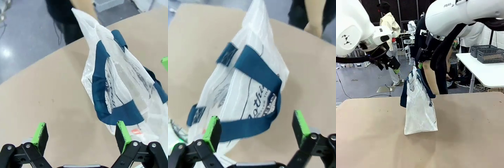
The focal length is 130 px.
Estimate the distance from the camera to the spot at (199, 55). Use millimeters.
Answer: 538
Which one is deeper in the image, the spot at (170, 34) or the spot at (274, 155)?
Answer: spot at (170, 34)
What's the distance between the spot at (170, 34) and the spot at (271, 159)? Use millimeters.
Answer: 822
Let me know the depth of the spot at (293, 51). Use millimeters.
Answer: 444
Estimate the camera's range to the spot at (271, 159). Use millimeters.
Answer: 440
